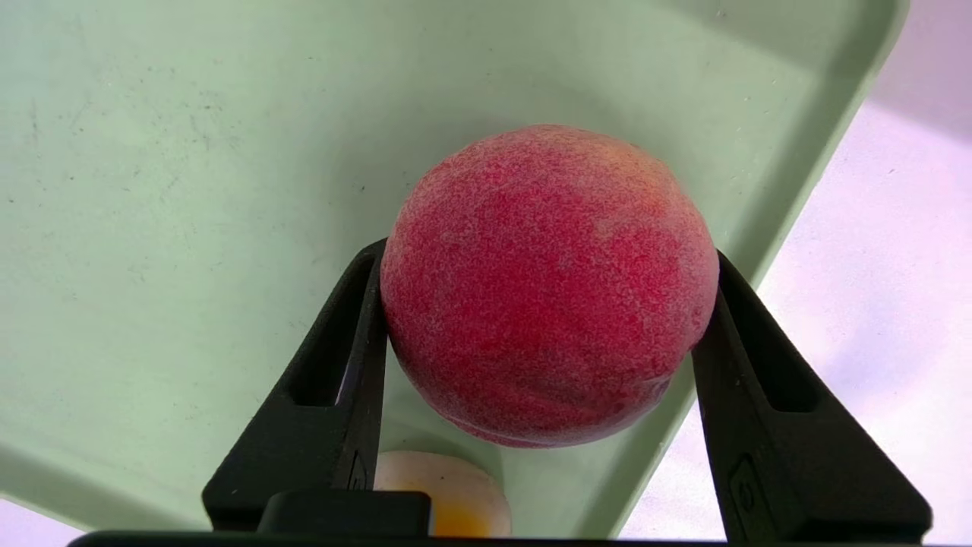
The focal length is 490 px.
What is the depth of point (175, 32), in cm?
14.6
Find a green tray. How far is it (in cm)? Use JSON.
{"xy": [231, 128], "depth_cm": 15.1}
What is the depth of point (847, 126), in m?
0.137
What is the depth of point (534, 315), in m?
0.083
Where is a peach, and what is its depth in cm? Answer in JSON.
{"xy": [551, 260], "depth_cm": 8.3}
